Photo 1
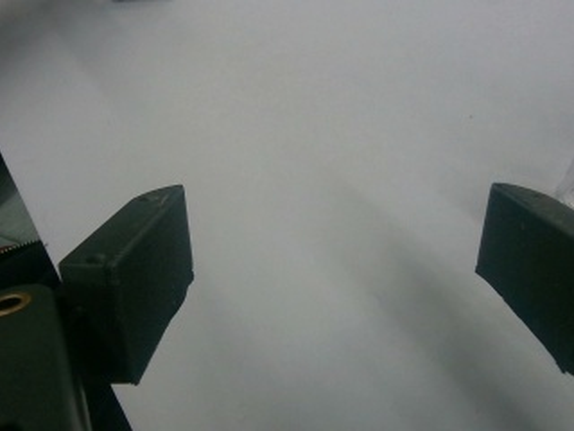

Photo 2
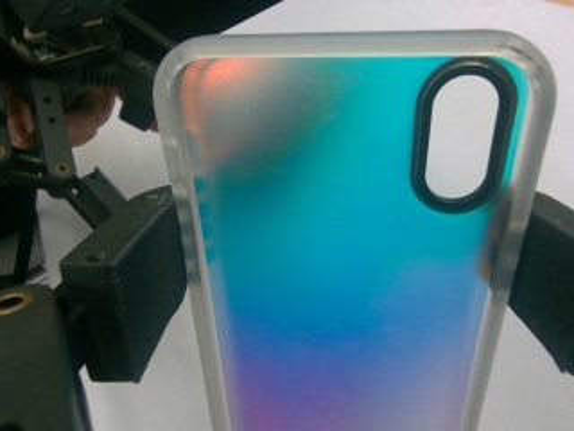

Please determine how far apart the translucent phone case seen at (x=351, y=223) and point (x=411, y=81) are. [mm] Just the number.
29
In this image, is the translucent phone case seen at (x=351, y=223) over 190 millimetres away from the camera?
nope
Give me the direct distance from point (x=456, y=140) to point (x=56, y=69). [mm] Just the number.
248
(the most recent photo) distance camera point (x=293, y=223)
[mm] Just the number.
81
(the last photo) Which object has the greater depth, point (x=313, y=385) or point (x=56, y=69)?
point (x=56, y=69)
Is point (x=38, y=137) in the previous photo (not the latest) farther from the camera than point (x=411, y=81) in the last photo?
yep
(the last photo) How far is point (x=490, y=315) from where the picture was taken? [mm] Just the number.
86
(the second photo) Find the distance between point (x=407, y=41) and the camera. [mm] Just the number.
68
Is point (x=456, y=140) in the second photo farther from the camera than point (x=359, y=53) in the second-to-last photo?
yep
